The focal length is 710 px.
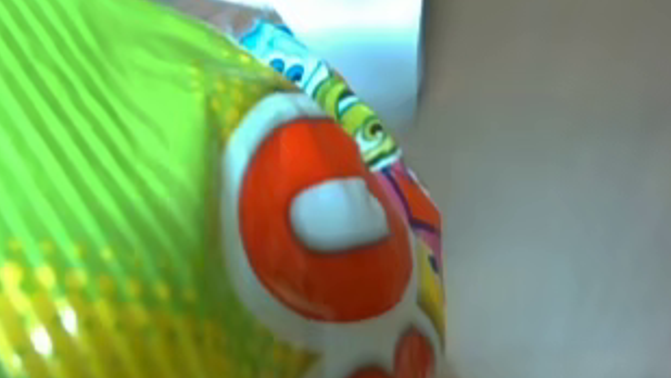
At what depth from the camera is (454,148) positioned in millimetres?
284

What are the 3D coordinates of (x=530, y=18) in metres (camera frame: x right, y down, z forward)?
(0.079, -0.070, 0.294)

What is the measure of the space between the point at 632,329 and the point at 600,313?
0.011 meters

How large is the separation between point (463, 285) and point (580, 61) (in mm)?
100

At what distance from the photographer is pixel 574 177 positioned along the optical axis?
27.3 centimetres

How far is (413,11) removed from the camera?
0.249 meters

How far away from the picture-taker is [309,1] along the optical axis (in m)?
0.249

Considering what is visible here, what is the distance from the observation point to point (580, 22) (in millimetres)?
290

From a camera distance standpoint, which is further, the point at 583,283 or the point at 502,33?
the point at 502,33

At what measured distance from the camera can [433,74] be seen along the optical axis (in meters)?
0.295

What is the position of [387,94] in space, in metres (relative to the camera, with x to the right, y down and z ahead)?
(0.020, -0.037, 0.281)

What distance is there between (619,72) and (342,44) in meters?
0.110

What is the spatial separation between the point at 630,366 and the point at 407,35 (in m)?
0.138

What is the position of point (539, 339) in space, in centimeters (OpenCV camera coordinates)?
(7.2, 5.3, 25.9)

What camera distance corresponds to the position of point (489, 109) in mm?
286

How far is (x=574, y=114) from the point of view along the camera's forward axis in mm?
280

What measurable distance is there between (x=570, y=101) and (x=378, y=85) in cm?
7.4

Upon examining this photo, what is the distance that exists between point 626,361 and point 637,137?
0.082 metres

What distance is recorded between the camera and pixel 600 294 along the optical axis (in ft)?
0.854
